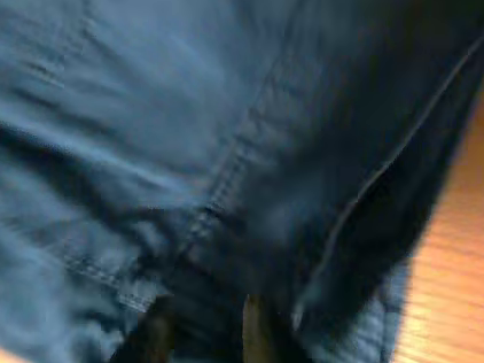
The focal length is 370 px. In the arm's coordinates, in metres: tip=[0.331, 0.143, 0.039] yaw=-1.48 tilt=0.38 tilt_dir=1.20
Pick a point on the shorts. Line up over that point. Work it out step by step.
Shorts: at (131, 118)
Spot straight below the gripper: (251, 248)
Gap right in the image ~ -0.050 m
Gap up in the image ~ 0.046 m
Image right, in the arm's axes = (cos(yaw), sin(yaw)) = (cos(-1.48), sin(-1.48)) = (0.091, -0.996)
Image up, in the arm's axes = (-sin(yaw), cos(yaw)) = (0.996, 0.091)
Move = gap right * image right + gap up * image up = -0.050 * (0.091, -0.996) + 0.046 * (0.996, 0.091) = (0.041, 0.054) m
Goal = tip + move = (0.331, 0.143) + (0.041, 0.054) = (0.372, 0.197) m
Length of the move = sqrt(0.041**2 + 0.054**2) = 0.068 m
Lined up before moving (within 0.02 m)? 0.068 >= 0.02, so no
